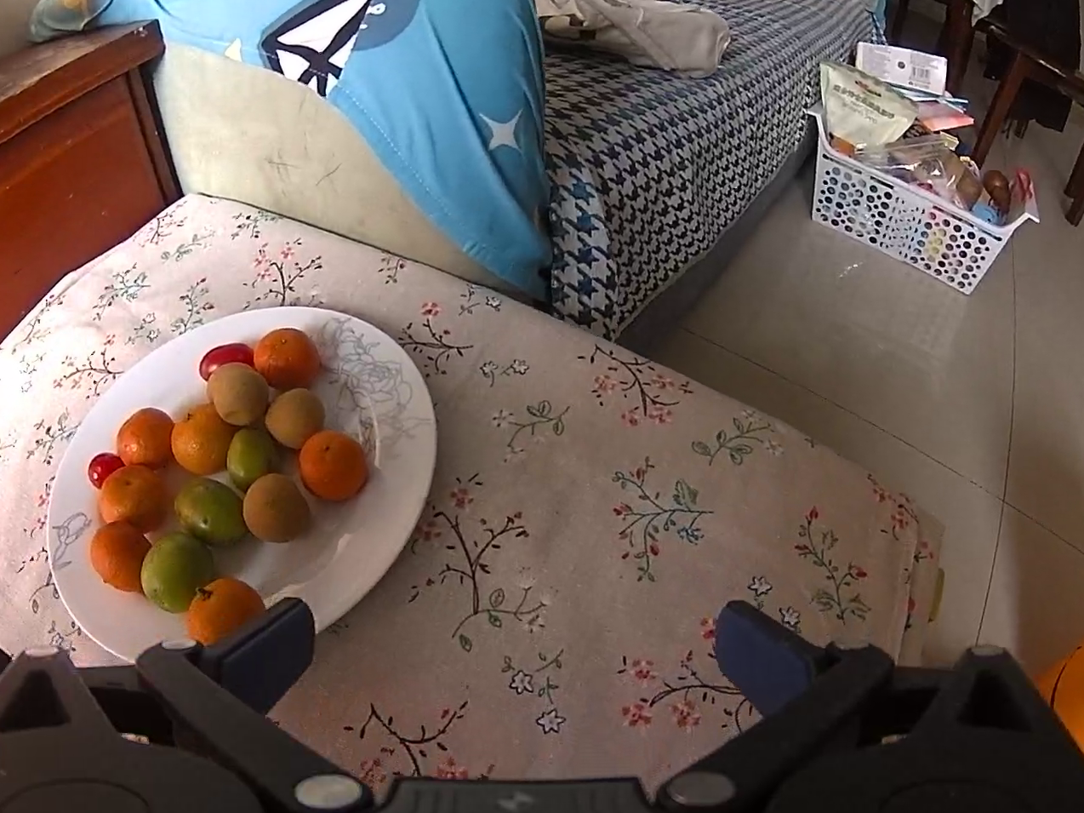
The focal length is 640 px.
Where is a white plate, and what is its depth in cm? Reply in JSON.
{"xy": [373, 393], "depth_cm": 29.5}
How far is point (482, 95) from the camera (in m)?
0.273
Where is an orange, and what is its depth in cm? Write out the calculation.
Position in the image: (331, 458)
Endpoints: (324, 431), (340, 501)
Size in pixels = √((340 − 324)² + (501 − 431)²) = 72 px
Real size ≈ 3.0 cm
Distance from the camera = focal length × real size / size in pixels = 640 × 3.0 / 72 = 26.7 cm
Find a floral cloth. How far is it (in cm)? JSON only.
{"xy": [605, 496], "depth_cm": 27.2}
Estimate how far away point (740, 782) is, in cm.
5.7
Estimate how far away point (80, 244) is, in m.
0.392
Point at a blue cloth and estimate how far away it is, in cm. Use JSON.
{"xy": [396, 5], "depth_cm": 24.2}
